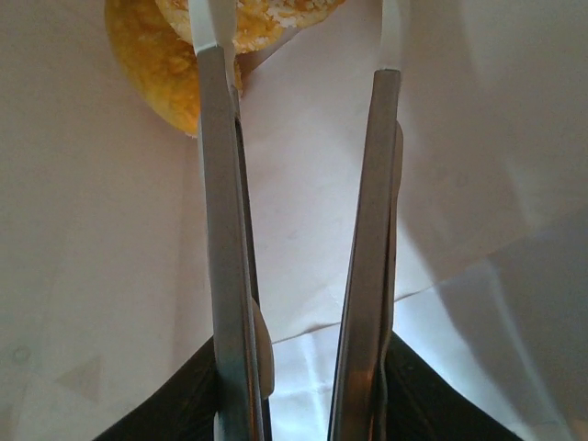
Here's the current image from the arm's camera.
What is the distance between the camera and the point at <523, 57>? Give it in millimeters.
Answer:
Somewhere near 170 millimeters.
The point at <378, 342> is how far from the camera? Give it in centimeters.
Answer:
About 7.6 centimeters.
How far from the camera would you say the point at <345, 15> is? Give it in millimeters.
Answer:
214 millimeters, roughly.
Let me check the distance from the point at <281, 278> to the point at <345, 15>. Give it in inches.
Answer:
Approximately 6.8 inches.
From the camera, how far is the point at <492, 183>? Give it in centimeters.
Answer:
18.0 centimeters.
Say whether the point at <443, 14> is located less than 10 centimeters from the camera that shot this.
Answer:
nope
